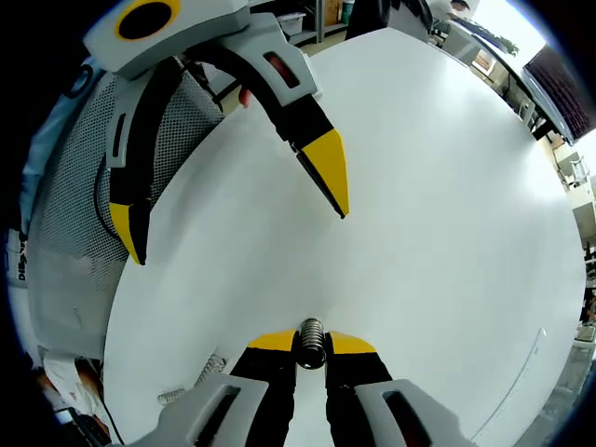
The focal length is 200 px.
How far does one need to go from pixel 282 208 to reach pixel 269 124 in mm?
95

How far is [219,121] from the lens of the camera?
0.187m

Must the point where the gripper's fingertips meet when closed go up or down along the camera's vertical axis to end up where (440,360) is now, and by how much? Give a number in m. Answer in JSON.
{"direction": "down", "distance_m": 0.059}

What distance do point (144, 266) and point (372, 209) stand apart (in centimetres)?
23.3

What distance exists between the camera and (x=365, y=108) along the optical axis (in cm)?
17.6

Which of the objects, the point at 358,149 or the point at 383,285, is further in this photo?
the point at 358,149

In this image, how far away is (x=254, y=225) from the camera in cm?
15.8

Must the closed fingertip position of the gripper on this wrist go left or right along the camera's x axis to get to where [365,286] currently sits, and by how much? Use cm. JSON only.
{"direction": "right", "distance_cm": 4.1}

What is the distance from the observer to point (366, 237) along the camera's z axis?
153mm

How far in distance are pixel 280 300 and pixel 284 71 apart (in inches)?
5.91

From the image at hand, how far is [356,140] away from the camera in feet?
0.553

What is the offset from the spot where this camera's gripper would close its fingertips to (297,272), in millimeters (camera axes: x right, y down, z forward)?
(-12, -35, 25)

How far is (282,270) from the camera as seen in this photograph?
0.495 feet

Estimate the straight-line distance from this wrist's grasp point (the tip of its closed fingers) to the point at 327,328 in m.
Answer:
0.022

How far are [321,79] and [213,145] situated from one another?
0.503 ft

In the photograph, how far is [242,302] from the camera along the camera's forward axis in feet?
0.484

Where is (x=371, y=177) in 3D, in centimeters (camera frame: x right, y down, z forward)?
(5.6, -5.3, 16.2)

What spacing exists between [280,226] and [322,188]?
0.066 meters

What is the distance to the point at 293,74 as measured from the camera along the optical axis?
0.069 metres

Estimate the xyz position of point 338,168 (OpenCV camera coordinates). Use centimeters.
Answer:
(1.5, -3.5, 9.4)

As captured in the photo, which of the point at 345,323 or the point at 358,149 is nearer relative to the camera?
the point at 345,323

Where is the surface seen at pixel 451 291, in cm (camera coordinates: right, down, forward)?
(13.3, 5.1, 14.2)

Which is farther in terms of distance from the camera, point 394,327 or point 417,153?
point 417,153

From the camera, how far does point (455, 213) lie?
154 mm

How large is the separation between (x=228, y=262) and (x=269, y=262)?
36mm
